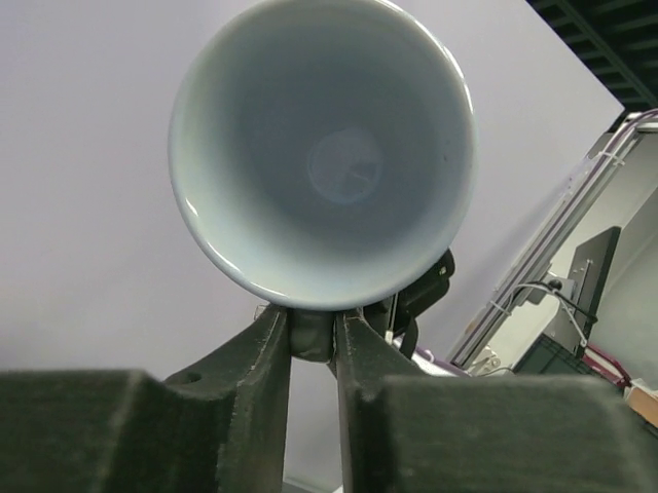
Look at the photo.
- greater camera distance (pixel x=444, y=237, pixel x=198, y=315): Pixel x=198, y=315
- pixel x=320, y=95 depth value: 13.8 cm
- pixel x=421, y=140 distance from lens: 12.8 cm
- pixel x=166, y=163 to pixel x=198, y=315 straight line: 26.0 cm
